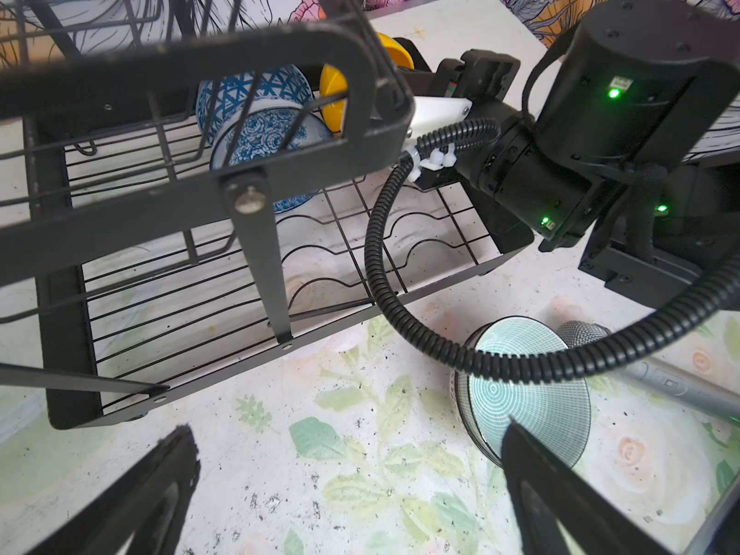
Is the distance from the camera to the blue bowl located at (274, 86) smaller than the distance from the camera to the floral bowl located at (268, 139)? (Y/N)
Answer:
Y.
